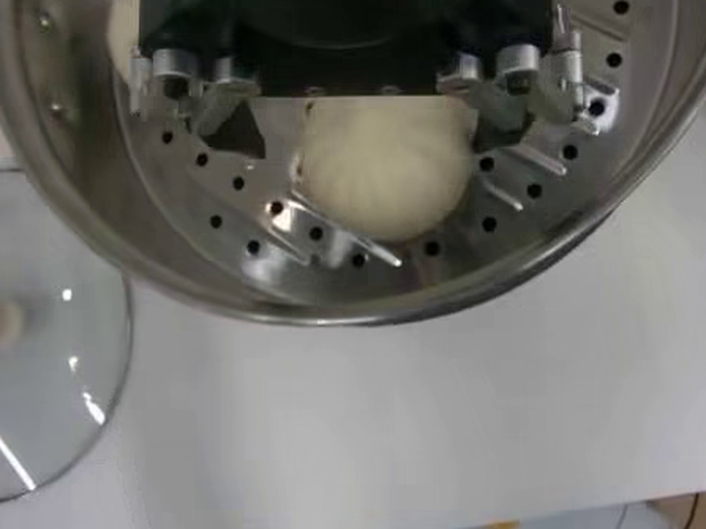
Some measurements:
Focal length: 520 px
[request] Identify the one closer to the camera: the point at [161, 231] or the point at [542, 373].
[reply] the point at [161, 231]
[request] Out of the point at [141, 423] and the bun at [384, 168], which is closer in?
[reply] the bun at [384, 168]
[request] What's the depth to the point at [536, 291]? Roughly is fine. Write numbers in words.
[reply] thirty-six centimetres
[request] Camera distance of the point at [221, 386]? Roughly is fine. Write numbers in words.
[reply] forty-two centimetres
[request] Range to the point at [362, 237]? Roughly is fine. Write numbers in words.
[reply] twenty-four centimetres
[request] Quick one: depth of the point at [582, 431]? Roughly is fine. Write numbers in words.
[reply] thirty-five centimetres
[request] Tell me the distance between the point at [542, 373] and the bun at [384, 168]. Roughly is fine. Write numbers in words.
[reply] twenty-one centimetres
